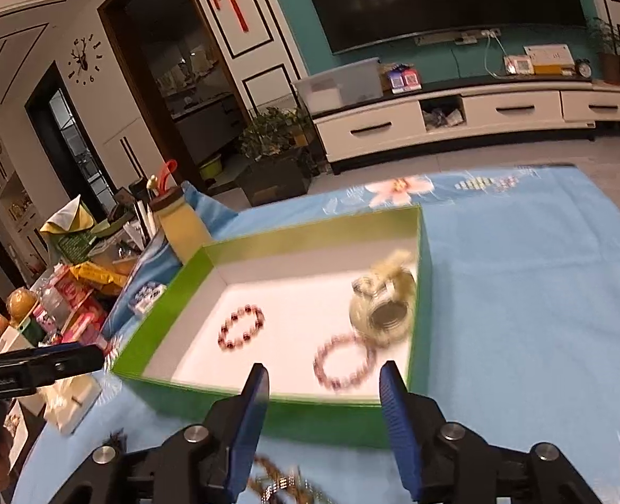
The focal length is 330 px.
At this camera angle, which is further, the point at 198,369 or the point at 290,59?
the point at 290,59

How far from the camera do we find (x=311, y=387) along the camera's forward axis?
0.25 meters

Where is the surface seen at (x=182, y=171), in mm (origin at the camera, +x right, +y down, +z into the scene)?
(-1127, -732, 2690)

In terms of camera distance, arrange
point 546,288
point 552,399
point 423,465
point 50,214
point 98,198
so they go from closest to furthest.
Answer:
point 423,465 → point 552,399 → point 546,288 → point 50,214 → point 98,198

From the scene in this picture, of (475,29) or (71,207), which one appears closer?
(71,207)

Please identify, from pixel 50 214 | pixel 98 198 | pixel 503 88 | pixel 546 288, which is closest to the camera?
pixel 546 288

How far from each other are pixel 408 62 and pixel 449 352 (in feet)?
6.53

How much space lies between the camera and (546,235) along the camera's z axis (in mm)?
293

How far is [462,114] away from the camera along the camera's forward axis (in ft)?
5.11

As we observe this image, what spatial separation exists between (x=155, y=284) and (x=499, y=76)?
197.6cm

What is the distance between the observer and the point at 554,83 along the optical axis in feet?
4.01

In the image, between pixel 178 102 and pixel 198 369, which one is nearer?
pixel 198 369

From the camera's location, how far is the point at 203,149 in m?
3.17

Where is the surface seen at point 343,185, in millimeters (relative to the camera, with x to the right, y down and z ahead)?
(185, -374, 1805)

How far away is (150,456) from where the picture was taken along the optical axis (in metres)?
0.07

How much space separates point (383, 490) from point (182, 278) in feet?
1.02

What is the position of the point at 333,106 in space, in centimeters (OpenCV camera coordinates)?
(12.4, -83.2, 172.5)

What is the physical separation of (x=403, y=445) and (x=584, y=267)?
29.3 cm

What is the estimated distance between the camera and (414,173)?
1628 millimetres

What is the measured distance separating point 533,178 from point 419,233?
0.30 metres

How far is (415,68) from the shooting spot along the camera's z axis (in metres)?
1.71

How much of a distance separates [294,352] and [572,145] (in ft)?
6.47

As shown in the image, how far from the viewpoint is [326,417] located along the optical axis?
0.557 feet
